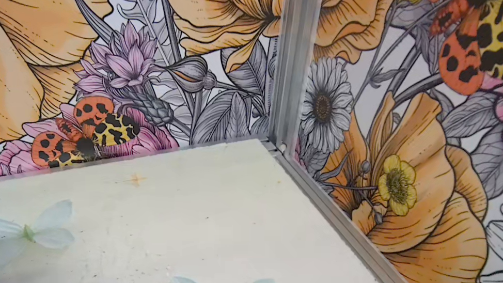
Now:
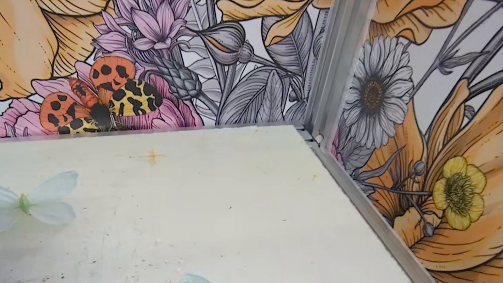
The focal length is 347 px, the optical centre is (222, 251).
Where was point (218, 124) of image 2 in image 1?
[191, 144]
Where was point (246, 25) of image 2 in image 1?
[207, 57]
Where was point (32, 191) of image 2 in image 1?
[34, 221]
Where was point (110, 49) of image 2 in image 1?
[90, 90]
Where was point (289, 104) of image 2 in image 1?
[253, 120]
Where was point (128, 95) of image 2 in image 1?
[109, 127]
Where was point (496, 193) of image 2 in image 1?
[423, 183]
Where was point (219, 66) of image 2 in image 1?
[187, 94]
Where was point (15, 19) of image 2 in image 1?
[5, 74]
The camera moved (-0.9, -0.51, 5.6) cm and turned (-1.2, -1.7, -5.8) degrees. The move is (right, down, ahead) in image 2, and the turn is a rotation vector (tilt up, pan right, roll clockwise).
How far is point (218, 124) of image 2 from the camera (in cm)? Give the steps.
Same point in image 1: (191, 144)
Lens distortion: small, but non-square pixels can throw off triangulation
Depth ~ 50.7 cm
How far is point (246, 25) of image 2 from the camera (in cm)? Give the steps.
Same point in image 1: (207, 57)
Lens distortion: small, but non-square pixels can throw off triangulation
Depth ~ 42.5 cm
